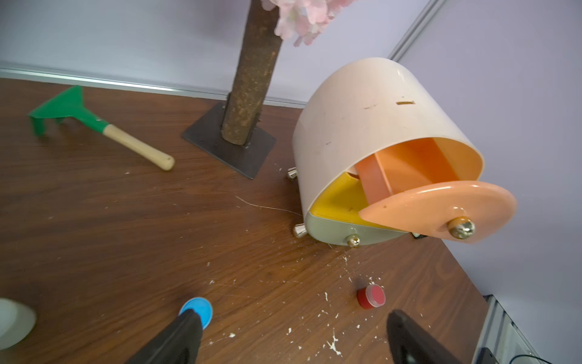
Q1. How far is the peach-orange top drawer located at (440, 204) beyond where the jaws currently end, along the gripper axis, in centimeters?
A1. about 10.2 centimeters

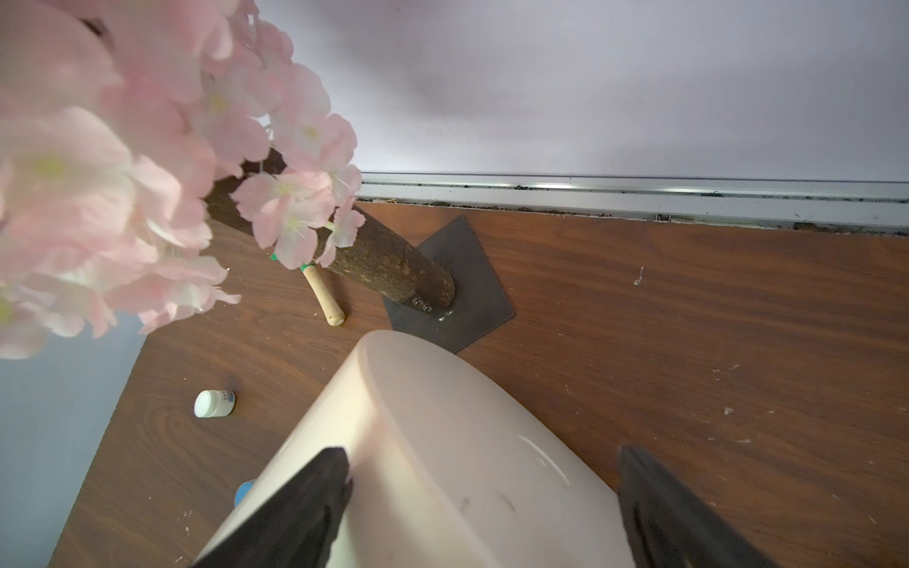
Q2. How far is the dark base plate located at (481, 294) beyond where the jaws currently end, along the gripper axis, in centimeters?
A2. about 26.1 centimeters

